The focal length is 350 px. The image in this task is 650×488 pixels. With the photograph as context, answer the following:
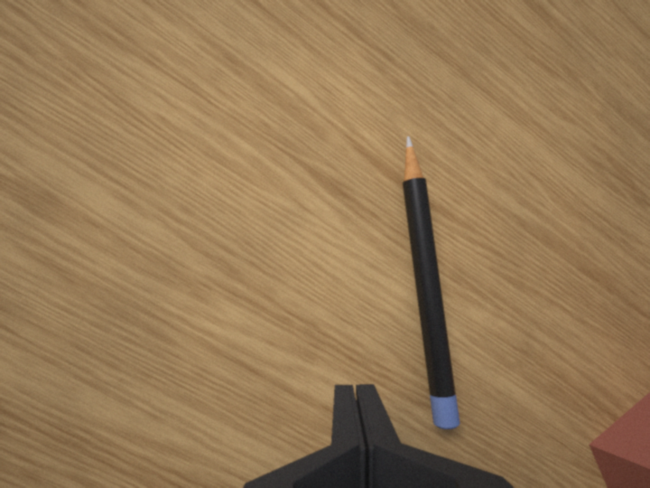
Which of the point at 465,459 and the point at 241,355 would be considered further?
the point at 465,459

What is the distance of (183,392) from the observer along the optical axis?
12.5 centimetres

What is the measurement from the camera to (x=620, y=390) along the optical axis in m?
0.18

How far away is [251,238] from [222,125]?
1.91 inches

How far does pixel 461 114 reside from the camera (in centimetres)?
18.0

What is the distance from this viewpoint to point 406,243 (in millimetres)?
160

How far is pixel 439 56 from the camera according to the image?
7.15 inches

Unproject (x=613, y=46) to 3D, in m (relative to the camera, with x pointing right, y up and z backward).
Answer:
(0.187, 0.128, -0.225)

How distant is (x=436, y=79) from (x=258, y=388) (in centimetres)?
16.9

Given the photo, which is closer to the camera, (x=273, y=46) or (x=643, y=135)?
(x=273, y=46)

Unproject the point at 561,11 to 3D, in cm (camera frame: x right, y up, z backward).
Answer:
(14.7, 14.4, -21.5)

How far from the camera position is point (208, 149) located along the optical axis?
0.14m

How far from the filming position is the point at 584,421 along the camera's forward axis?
174 mm

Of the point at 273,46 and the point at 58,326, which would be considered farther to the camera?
the point at 273,46

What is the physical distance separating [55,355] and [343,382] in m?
0.10

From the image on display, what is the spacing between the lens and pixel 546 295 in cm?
17.9

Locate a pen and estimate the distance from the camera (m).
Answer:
(429, 295), 0.148 m

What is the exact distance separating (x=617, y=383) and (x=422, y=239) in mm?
141
